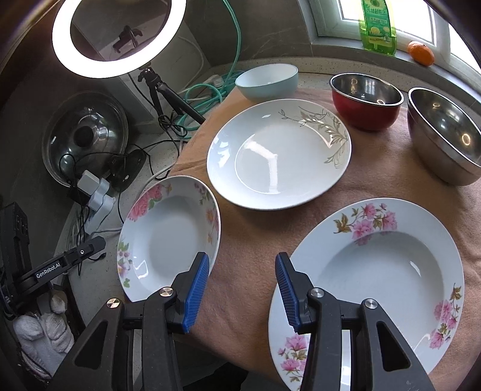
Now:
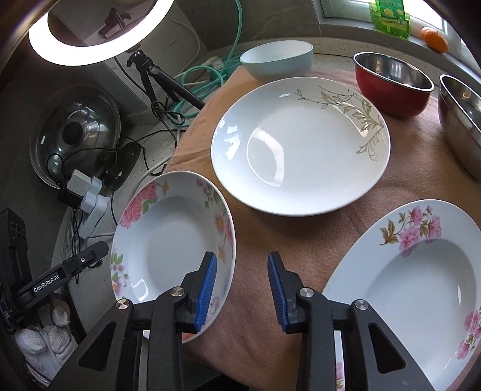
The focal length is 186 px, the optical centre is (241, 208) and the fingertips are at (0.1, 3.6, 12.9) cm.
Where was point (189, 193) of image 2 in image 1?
[188, 193]
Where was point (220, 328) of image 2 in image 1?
[207, 303]
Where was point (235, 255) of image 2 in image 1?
[220, 239]
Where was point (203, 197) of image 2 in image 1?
[199, 196]
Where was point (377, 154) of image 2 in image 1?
[340, 163]
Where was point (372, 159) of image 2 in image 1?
[335, 167]
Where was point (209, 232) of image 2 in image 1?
[202, 223]
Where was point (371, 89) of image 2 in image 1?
[344, 107]
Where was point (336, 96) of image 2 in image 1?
[313, 115]
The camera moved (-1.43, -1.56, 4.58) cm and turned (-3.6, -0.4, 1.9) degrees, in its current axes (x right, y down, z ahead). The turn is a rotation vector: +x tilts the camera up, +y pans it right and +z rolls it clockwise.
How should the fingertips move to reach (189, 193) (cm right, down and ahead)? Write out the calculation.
In image 1: (188, 193)
Lens distortion: small
Corrected for the turn = (188, 193) rotated by (3.6, 0.4, -1.9) degrees = (188, 183)
Parallax in y = 183 - 193 = -10 px
Pixels from centre = 183 - 208 = -25 px
Depth = (focal length × move down - pixels from centre × move ahead) / parallax = (186 × (-1.56) - (-25) × 4.58) / (-10) = (-290.16 - (-114.5)) / (-10) = -175.66 / (-10) = 17.6 cm
Right of the camera ≈ -5.1 cm
Down from the camera ≈ -1.5 cm
From the fingertips = (right, down, depth) - fingertips = (-5.1, -1.5, 17.6) - (0.1, 3.6, 12.9) = (-5.2, -5.1, 4.7) cm
Between the fingers? no
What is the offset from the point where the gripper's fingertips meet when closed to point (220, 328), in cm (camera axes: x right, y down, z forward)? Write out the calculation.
In image 1: (207, 303)
Lens distortion: too large to triangulate
Estimated depth ≈ 14.3 cm
Right of the camera ≈ -1.9 cm
Down from the camera ≈ 11.0 cm
From the fingertips = (right, down, depth) - fingertips = (-1.9, 11.0, 14.3) - (0.1, 3.6, 12.9) = (-2.0, 7.4, 1.4) cm
Between the fingers? no
